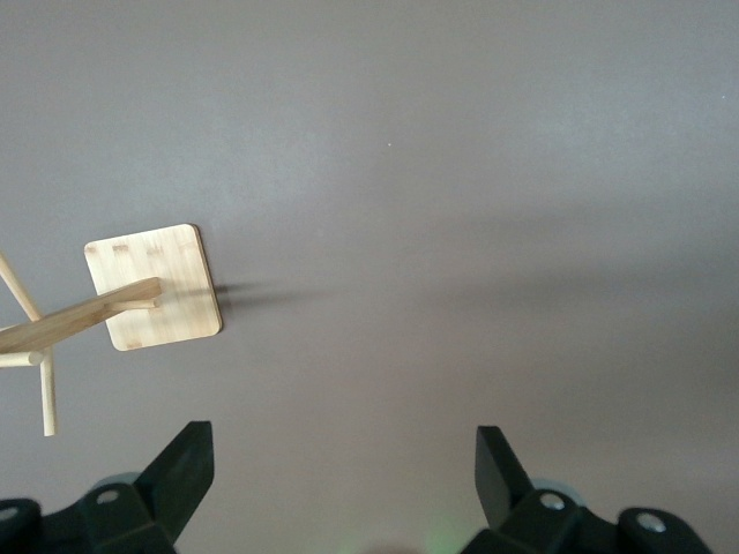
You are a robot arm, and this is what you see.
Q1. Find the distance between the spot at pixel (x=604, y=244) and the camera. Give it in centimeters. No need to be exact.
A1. 61 centimeters

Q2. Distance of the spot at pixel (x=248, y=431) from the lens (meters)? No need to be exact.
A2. 0.68 meters

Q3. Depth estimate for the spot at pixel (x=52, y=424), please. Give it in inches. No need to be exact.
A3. 15 inches

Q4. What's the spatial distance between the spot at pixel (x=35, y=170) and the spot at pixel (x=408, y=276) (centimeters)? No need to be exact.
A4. 53 centimeters

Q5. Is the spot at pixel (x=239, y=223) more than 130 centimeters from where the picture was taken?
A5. No

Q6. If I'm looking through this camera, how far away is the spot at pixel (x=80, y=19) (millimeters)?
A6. 566 millimeters

